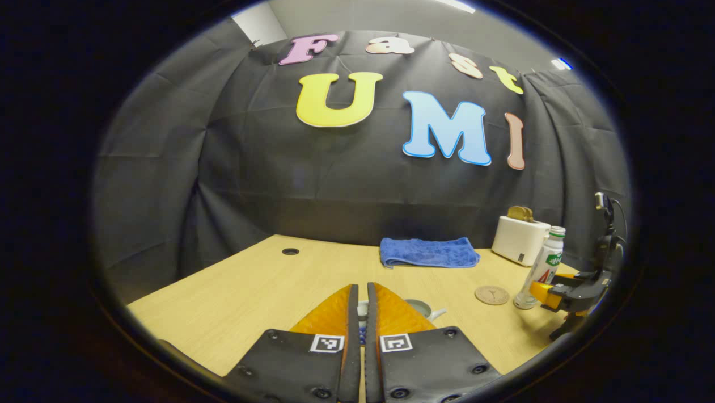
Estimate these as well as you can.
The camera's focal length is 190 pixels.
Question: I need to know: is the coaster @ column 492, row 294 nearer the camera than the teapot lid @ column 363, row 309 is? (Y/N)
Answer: N

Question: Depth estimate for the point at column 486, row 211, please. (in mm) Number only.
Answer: 617

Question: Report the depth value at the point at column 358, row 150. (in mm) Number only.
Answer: 647

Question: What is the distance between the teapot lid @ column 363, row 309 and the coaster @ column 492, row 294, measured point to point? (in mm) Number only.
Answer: 397

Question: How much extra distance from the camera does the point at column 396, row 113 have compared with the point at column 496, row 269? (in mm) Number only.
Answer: 205

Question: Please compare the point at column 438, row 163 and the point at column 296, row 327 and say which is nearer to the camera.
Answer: point at column 296, row 327

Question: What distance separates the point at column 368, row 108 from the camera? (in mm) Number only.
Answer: 623

